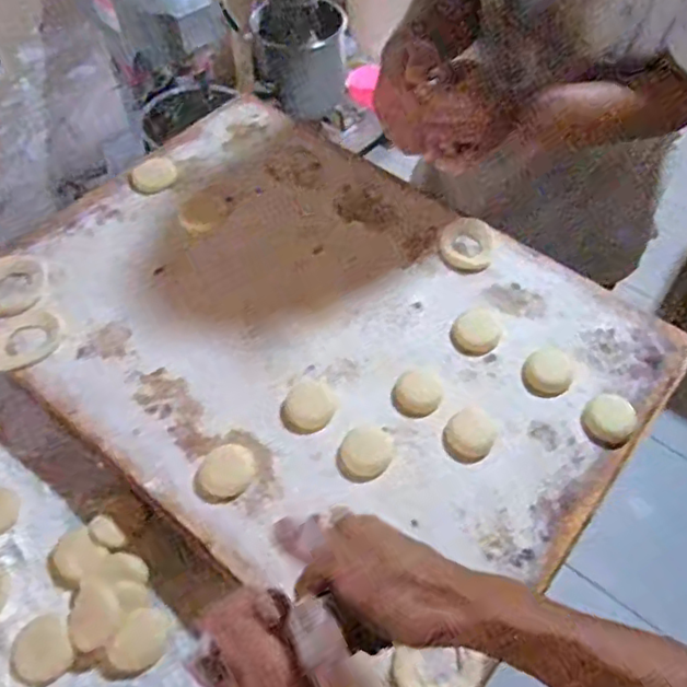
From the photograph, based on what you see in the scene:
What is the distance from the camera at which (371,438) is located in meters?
0.57

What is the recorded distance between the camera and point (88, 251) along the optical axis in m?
0.70

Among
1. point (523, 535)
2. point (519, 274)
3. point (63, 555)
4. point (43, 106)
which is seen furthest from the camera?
point (43, 106)

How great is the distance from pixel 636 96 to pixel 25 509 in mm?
784

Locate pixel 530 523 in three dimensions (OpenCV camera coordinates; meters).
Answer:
(0.146, 0.140, 0.521)

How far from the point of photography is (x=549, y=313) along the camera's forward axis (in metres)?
0.62

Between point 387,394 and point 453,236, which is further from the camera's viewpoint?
point 453,236

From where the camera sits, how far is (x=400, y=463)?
553 mm

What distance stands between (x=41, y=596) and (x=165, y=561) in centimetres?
9.4

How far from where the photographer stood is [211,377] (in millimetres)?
609

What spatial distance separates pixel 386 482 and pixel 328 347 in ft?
0.47

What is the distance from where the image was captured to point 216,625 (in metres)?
0.36

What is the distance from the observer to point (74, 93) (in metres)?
1.90

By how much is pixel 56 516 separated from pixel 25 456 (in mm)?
74

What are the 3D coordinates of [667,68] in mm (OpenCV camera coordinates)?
(367, -311, 727)

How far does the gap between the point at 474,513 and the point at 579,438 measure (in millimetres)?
113

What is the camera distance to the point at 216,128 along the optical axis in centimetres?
80.7

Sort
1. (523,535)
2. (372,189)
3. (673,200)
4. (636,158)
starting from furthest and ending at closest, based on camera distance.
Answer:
(673,200) > (636,158) > (372,189) > (523,535)

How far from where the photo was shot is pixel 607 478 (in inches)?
21.63

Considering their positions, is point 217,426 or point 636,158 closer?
point 217,426

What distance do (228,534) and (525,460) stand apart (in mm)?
244

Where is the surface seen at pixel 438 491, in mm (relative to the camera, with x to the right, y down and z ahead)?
(76, 118, 540)

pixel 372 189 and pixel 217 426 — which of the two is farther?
pixel 372 189
